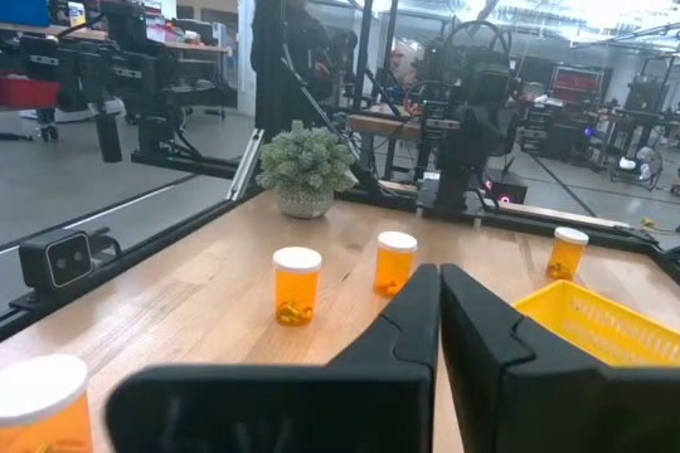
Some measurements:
Suppose the image is cut in two down the middle and only the left piece is saved. Is the part of the yellow basket @ column 597, row 325 in the saved piece? -> no
Suppose the white cap @ column 40, row 384 were carried across to the other side of the gripper. Would the gripper then be to the left of it, as the camera sees it? -> yes
Is 'go left' good advice for getting the gripper to the white cap @ column 40, row 384, judging by the camera view? -> yes
